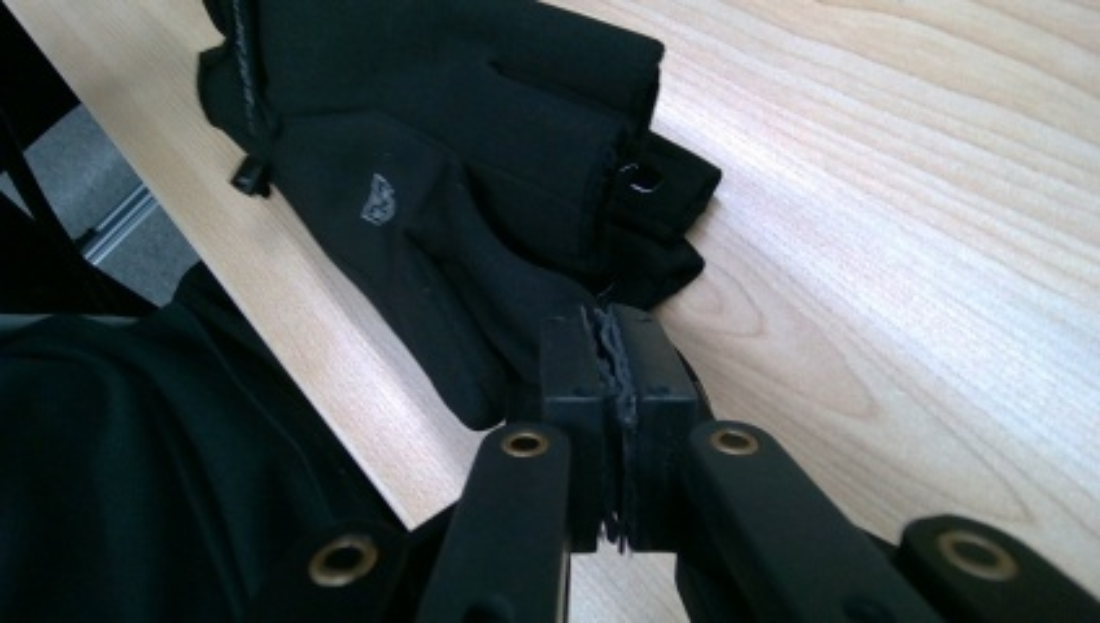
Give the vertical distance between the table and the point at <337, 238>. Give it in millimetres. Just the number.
20
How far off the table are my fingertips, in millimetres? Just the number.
65
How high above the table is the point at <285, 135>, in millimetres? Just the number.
28
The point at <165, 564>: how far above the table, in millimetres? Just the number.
0
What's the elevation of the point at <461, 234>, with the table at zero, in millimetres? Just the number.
32
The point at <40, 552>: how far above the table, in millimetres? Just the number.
19
